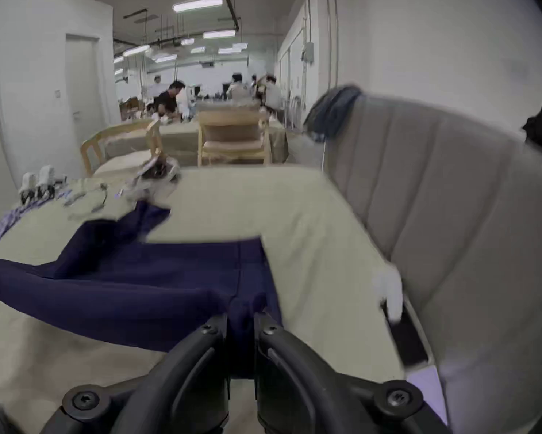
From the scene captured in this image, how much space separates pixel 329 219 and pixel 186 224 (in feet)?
1.33

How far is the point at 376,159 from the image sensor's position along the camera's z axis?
459 mm

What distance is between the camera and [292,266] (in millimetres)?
432

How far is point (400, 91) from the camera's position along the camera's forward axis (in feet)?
5.66

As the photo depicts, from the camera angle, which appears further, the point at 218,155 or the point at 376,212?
the point at 218,155

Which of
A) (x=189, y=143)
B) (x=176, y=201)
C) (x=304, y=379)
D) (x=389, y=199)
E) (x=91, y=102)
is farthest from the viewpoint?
(x=91, y=102)

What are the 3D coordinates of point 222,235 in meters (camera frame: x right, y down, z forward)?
(-0.120, 0.046, 0.502)

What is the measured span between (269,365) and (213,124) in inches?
55.63

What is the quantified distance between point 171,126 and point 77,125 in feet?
5.76

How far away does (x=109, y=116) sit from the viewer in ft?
8.98

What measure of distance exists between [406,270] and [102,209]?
0.92 metres

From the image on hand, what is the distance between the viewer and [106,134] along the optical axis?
1201 mm

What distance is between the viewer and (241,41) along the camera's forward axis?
4.73m

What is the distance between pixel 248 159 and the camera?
1559 mm

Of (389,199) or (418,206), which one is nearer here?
(418,206)

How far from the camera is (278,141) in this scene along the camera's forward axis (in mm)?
1974

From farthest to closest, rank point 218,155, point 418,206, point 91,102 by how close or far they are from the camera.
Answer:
1. point 91,102
2. point 218,155
3. point 418,206

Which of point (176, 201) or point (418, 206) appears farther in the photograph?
point (176, 201)

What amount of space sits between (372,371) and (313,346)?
109 mm

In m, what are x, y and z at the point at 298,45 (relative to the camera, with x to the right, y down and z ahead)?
(0.612, -3.065, 2.914)

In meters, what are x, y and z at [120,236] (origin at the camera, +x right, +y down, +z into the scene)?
(-0.392, 0.050, 0.446)

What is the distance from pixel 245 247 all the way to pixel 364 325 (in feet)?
0.99

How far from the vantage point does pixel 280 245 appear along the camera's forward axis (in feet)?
1.59
